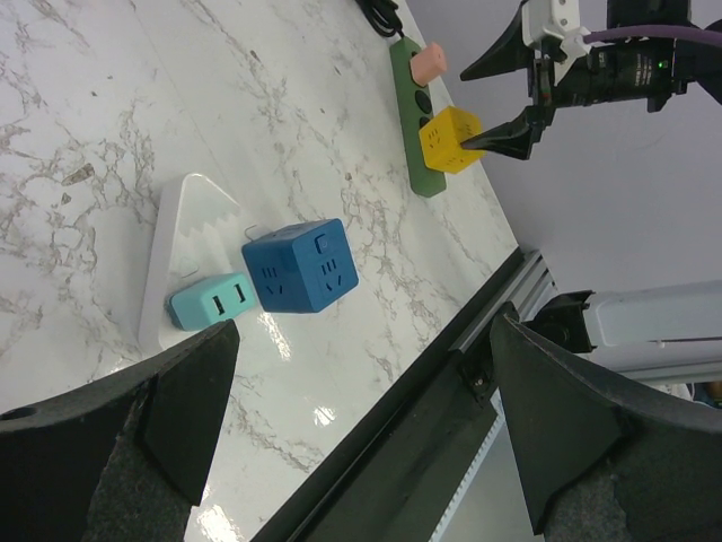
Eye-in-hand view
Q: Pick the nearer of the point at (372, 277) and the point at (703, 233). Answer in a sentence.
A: Of the two, the point at (372, 277) and the point at (703, 233), the one nearest the camera is the point at (372, 277).
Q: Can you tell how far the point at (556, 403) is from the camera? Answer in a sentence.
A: Measured from the camera, the point at (556, 403) is 9.7 cm away.
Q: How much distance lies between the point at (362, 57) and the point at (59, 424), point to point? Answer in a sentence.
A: The vector from the point at (362, 57) to the point at (59, 424) has a length of 63.8 cm.
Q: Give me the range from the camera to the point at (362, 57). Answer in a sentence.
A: The point at (362, 57) lies at roughly 61.4 cm from the camera.
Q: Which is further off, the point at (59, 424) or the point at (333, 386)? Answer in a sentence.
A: Ranking the point at (59, 424) and the point at (333, 386) by depth, the farther comes out as the point at (333, 386).
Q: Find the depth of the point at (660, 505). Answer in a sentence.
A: The point at (660, 505) lies at roughly 6.4 cm from the camera.
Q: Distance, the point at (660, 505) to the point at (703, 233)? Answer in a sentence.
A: Measured in 3D, the distance from the point at (660, 505) to the point at (703, 233) is 81.9 cm.
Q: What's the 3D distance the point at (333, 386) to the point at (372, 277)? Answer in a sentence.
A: In the real scene, the point at (333, 386) and the point at (372, 277) are separated by 13.8 cm, point to point.
